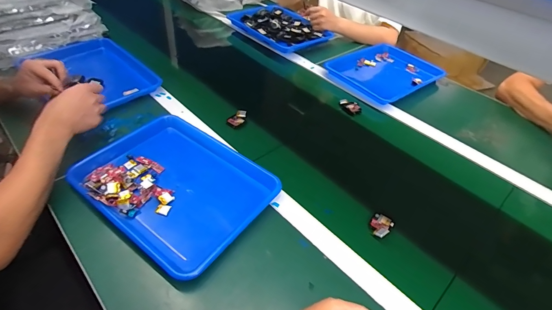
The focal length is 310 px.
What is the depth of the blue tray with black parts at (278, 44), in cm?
111.0
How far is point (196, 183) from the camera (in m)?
0.584
